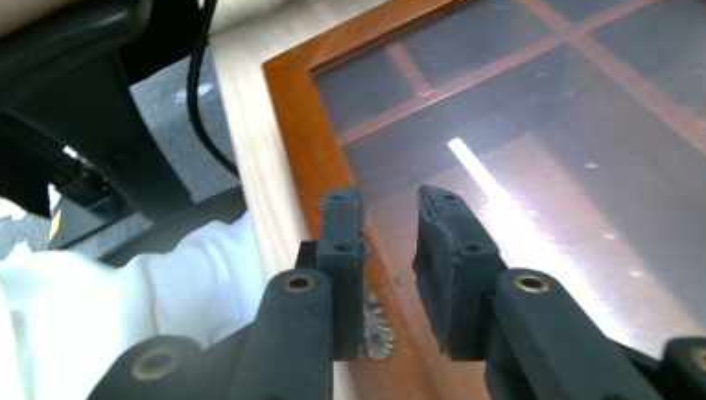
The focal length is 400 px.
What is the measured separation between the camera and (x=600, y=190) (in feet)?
0.60

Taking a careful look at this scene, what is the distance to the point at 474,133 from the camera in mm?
214

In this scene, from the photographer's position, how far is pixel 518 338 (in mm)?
62

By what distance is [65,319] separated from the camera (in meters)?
0.25

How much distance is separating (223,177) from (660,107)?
1257mm

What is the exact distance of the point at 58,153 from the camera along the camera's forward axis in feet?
4.12

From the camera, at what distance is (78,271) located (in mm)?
286

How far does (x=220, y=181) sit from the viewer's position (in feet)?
4.30

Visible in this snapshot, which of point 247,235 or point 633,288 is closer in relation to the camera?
point 633,288

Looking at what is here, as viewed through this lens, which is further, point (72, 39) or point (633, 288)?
point (72, 39)

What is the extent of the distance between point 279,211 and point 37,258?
20.2cm

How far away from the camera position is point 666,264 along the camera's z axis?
0.16 metres

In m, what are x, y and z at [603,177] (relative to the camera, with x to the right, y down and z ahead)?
(0.117, -0.010, 0.186)

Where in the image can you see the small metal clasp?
(378, 329)

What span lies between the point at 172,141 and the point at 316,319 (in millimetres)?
1609

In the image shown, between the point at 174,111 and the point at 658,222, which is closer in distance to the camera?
the point at 658,222

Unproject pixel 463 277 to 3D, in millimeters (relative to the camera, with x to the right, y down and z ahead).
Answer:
(21, 15, 77)

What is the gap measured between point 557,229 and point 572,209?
13 mm
